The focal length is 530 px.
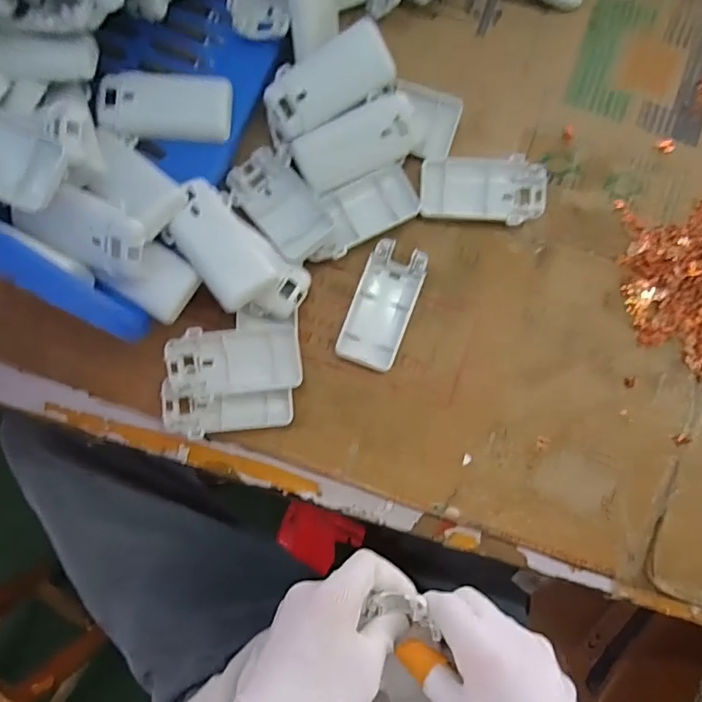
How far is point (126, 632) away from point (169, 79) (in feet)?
1.577

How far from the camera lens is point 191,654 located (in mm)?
478

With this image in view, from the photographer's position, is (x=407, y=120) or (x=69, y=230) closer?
(x=69, y=230)

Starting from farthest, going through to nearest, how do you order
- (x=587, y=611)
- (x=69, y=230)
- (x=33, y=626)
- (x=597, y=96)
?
(x=33, y=626) → (x=587, y=611) → (x=597, y=96) → (x=69, y=230)

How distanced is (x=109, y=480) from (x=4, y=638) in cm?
72.7

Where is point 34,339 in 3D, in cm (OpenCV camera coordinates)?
(-24.4, -0.7, 41.9)

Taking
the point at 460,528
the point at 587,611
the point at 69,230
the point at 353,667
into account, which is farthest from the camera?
the point at 587,611

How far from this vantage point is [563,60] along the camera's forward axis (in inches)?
17.65

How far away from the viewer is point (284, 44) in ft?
1.348

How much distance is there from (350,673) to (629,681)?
543mm

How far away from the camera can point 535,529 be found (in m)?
0.391

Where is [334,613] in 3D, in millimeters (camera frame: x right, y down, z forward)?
(-9, 156, 300)

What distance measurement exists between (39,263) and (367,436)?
0.790 ft

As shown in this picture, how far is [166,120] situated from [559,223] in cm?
30.6

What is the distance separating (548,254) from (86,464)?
1.558ft

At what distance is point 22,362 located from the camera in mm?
420

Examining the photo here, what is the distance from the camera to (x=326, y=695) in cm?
28.0

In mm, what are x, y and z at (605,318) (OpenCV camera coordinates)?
(200, -24, 411)

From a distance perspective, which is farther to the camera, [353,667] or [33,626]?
[33,626]

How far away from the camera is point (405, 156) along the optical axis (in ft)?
1.392

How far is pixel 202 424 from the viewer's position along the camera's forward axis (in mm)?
397

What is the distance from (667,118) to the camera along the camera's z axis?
0.435m

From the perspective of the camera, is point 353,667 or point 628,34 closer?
point 353,667
